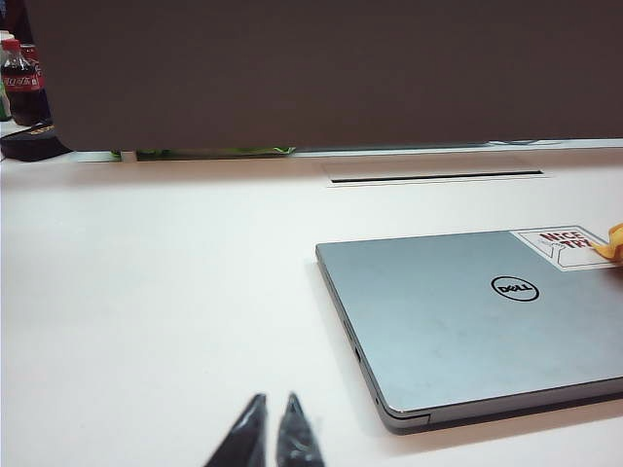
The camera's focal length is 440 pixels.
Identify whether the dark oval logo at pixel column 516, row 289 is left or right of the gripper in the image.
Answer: Right.
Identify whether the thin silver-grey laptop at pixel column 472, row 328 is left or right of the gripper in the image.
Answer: Right.
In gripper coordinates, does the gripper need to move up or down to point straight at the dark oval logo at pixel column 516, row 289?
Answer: In gripper coordinates, the vertical direction toward the dark oval logo at pixel column 516, row 289 is down.
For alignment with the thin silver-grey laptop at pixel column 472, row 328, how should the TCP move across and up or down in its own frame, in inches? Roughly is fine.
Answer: The sideways and vertical offset from the gripper's axis to the thin silver-grey laptop at pixel column 472, row 328 is 5 inches right and 6 inches down.
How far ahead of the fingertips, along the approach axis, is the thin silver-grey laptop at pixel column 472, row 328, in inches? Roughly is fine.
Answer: The thin silver-grey laptop at pixel column 472, row 328 is 8 inches ahead.
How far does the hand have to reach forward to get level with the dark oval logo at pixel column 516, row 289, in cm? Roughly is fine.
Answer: That'd be 26 centimeters.
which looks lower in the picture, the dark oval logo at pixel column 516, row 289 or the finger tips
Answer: In the picture, the finger tips appear lower than the dark oval logo at pixel column 516, row 289.
